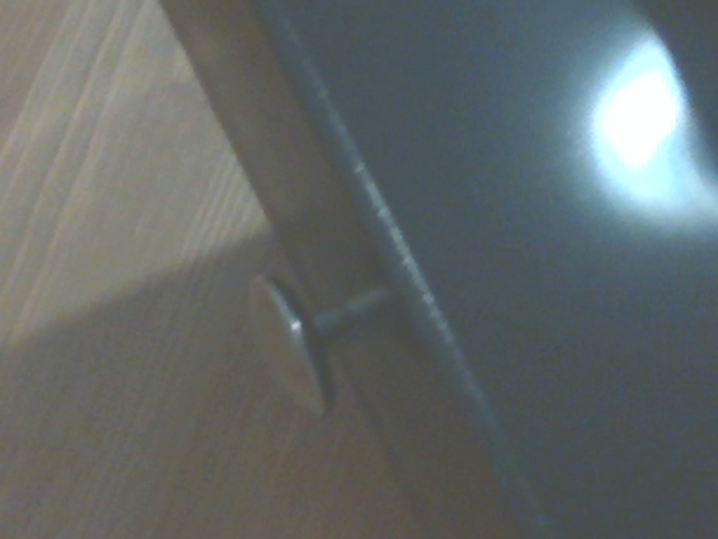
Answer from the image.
Next: depth of the surface at x=210, y=389 minus depth of the surface at x=655, y=132.
=> 5.2 centimeters
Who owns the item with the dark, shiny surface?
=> The photo doesn't show who owns it, so I can't tell.
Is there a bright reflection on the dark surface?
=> Yes, there is.
Give me the depth of the surface at x=486, y=224.
=> 24.8 centimeters
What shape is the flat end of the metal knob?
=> It looks like a thin, round disc seen at an angle, so it appears oval.
What distance separates the spot near x=596, y=198 from the camera?
=> 25.0 centimeters
Could you estimate how far the surface at x=601, y=1 is from the camera?
=> 25.5 centimeters
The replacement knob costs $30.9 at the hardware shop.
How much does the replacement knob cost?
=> It costs $30.9.
